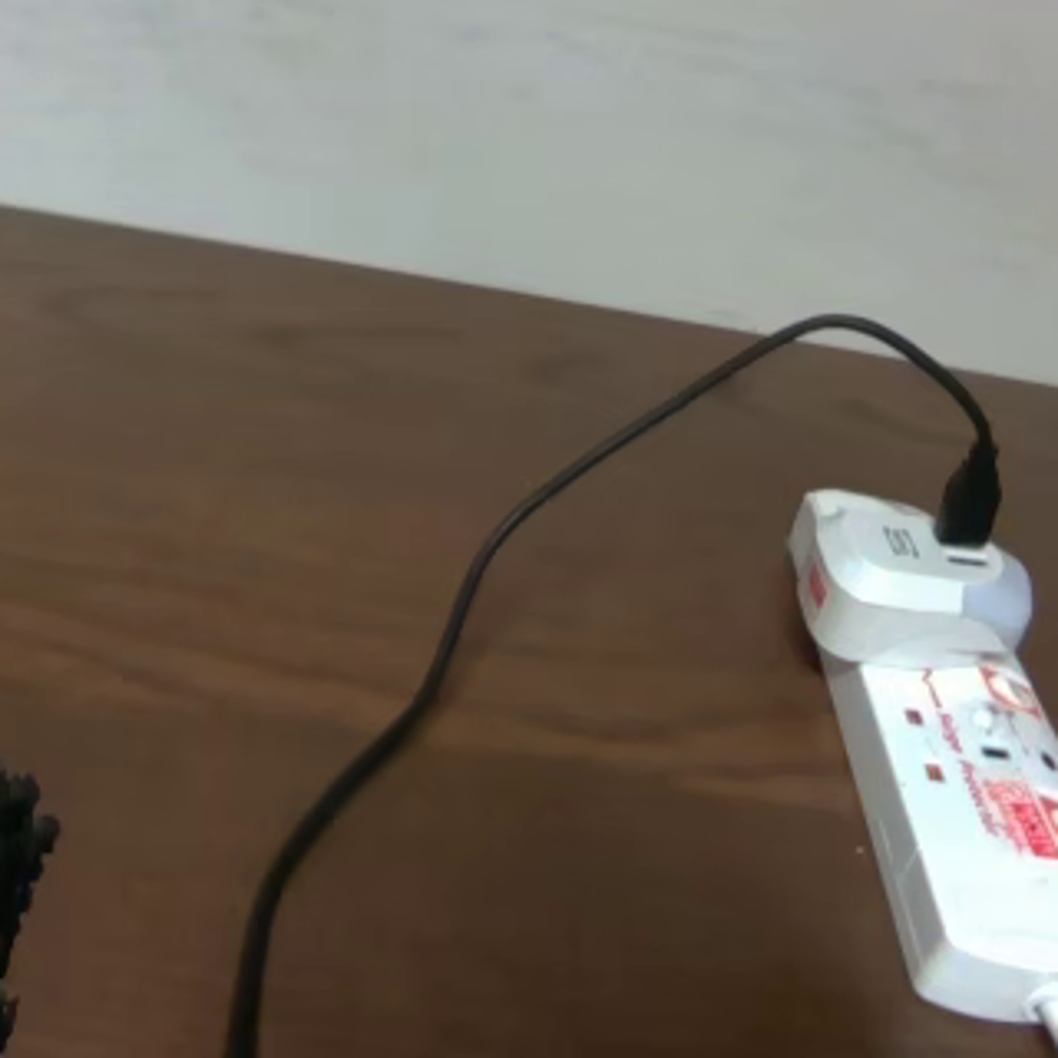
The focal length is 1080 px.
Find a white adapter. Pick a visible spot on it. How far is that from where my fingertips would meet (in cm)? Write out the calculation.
Where the fingertips would meet: at (533, 852), depth ≈ 9.5 cm
White adapter: at (917, 606), depth ≈ 33.6 cm
Forward = object depth - fingertip depth = 33.6 - 9.5 = 24.1 cm
Right of the fingertips ≈ 12.0 cm
Down from the fingertips ≈ 1.2 cm
Straight-line distance = √(forward² + right² + down²) = √(24.1² + 12.0² + 1.2²) = 26.9 cm
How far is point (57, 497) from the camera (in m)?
0.39
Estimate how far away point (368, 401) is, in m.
0.48
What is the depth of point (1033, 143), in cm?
56.5
